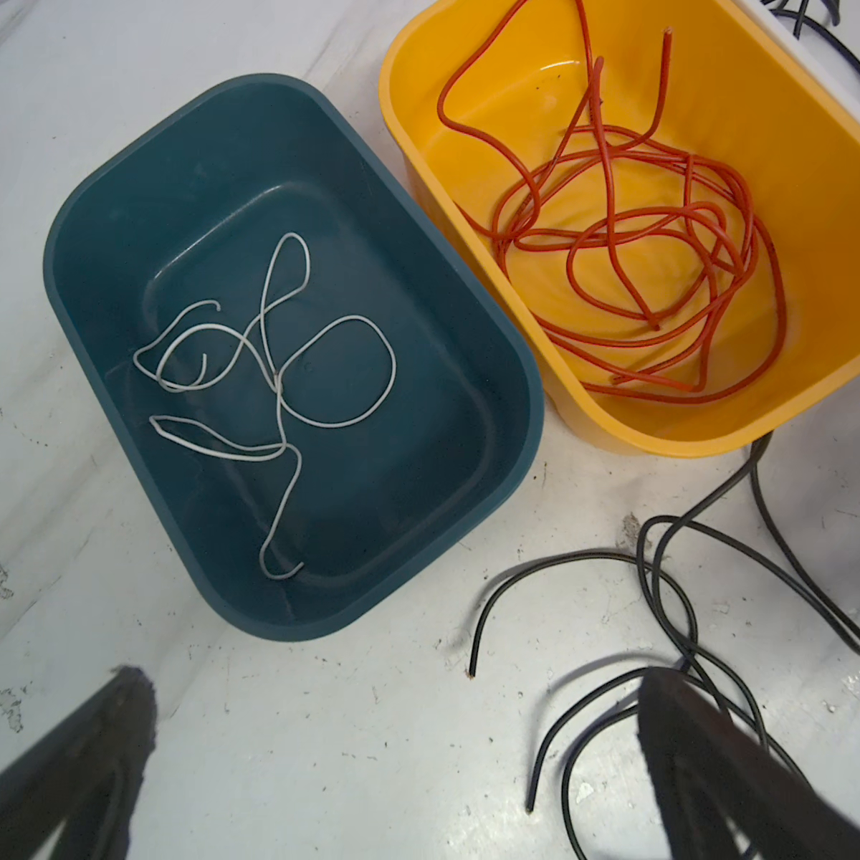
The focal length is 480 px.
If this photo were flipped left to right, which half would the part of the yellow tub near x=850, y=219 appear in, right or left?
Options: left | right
left
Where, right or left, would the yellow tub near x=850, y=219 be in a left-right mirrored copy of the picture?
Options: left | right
left
